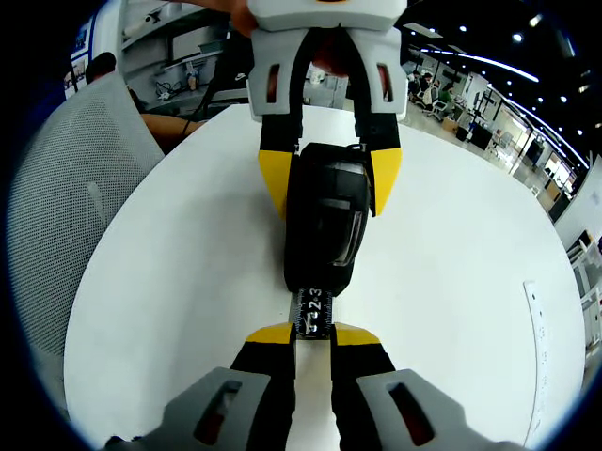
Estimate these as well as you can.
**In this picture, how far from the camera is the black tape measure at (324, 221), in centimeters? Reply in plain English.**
The distance from the camera to the black tape measure at (324, 221) is 10.0 cm.

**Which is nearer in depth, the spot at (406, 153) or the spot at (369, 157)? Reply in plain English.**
In this photo, of the spot at (406, 153) and the spot at (369, 157), the one closer to the camera is the spot at (369, 157).

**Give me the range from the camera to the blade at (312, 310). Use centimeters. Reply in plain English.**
The blade at (312, 310) has a depth from the camera of 11.9 cm.

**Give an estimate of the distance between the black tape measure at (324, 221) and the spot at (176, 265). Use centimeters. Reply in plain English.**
Taking depth into account, the black tape measure at (324, 221) and the spot at (176, 265) are 13.4 cm apart.

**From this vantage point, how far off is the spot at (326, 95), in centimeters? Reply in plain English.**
Looking through the camera, the spot at (326, 95) is about 77.3 cm away.

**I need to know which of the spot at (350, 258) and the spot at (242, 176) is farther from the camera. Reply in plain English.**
From the camera's viewpoint, the farther of the spot at (350, 258) and the spot at (242, 176) is the spot at (242, 176).

